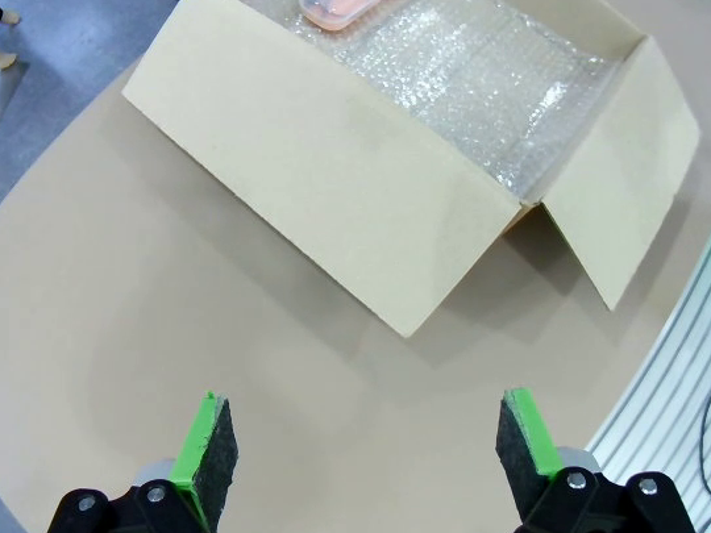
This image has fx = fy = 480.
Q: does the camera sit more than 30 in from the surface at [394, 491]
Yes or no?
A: No.
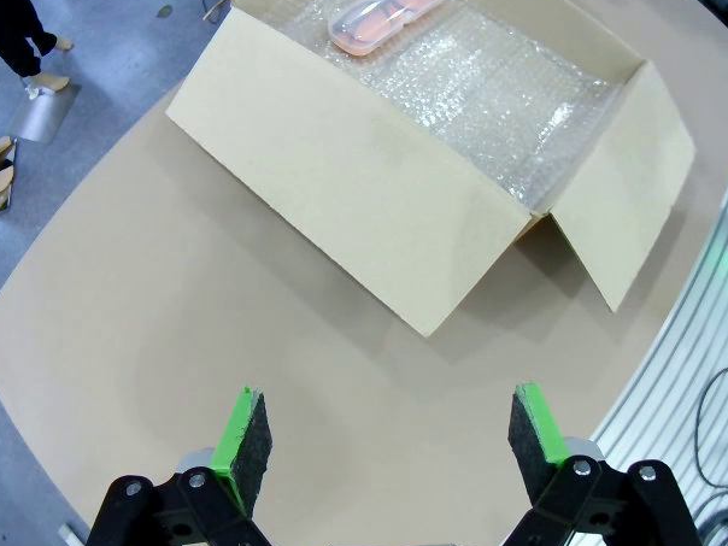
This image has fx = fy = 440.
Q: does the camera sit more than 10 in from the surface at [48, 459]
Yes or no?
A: Yes.
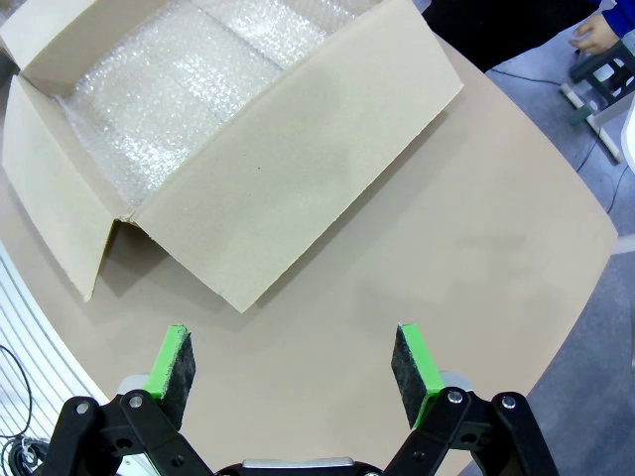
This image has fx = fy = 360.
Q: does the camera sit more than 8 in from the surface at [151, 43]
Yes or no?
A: Yes.
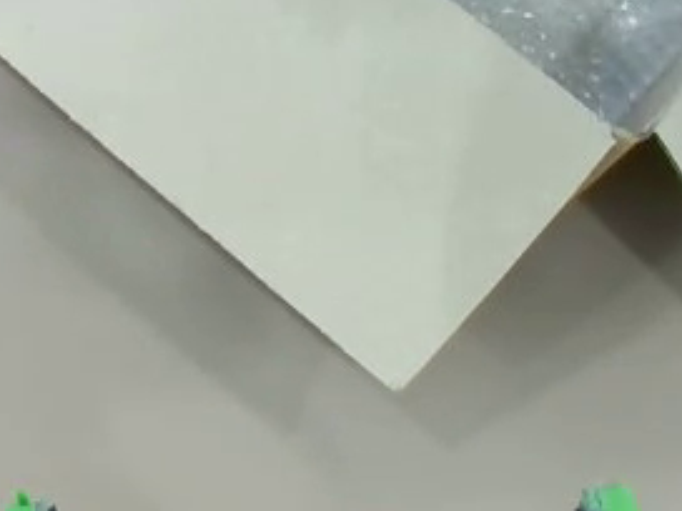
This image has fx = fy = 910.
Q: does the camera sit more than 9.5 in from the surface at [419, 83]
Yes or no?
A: Yes.
